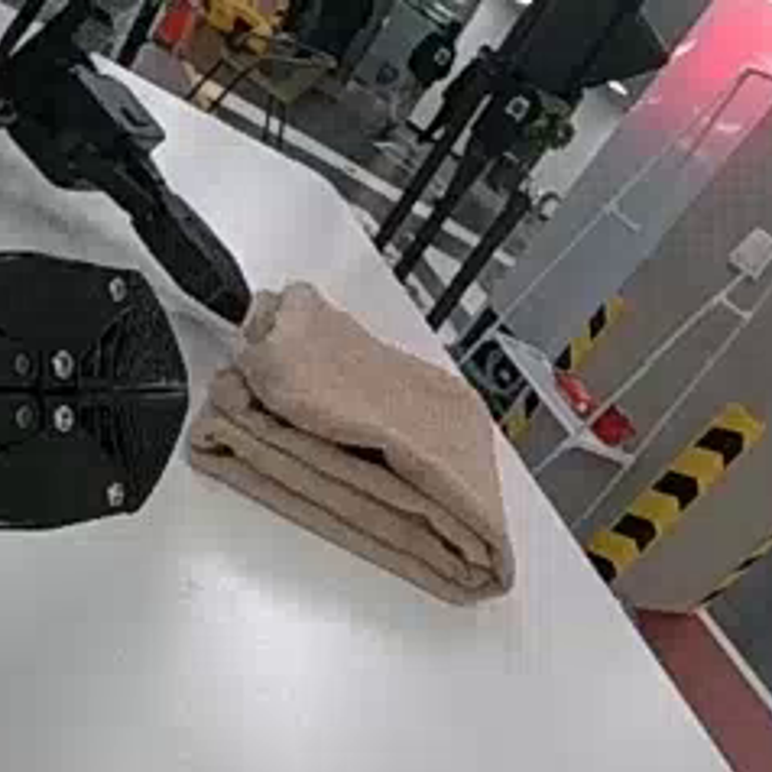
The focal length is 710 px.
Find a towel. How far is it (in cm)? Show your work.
Pixel: (374, 423)
Endpoints: (232, 364), (501, 513)
Size in pixels = √((501 − 232)² + (513 − 364)²) = 308 px
Real size ≈ 16.5 cm
Distance from the camera = focal length × real size / size in pixels = 710 × 16.5 / 308 = 38.0 cm
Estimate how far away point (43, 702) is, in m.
0.22
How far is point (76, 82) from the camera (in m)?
0.41
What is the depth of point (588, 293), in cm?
257.2
